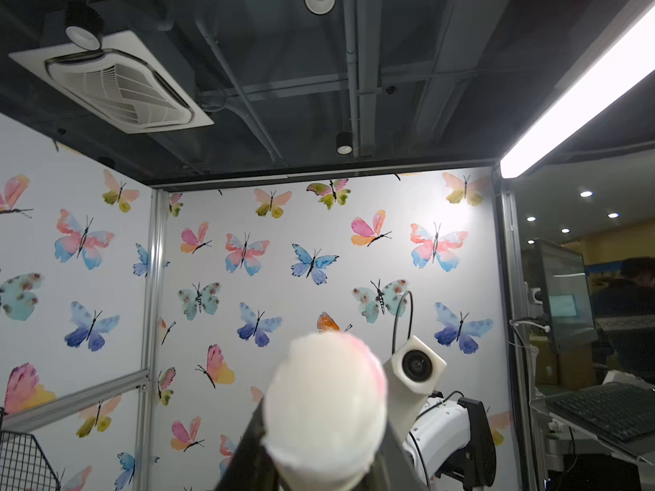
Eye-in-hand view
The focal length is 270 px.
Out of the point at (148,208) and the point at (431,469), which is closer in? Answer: the point at (431,469)
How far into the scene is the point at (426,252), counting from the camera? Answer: approx. 0.761 metres
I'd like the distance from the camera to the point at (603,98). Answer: approx. 0.423 metres
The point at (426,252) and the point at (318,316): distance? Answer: approx. 0.339 metres
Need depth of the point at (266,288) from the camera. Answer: approx. 0.802 metres
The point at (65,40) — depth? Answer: approx. 1.575 metres
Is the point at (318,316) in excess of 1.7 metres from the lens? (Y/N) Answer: N
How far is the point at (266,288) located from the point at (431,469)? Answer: approx. 0.574 metres
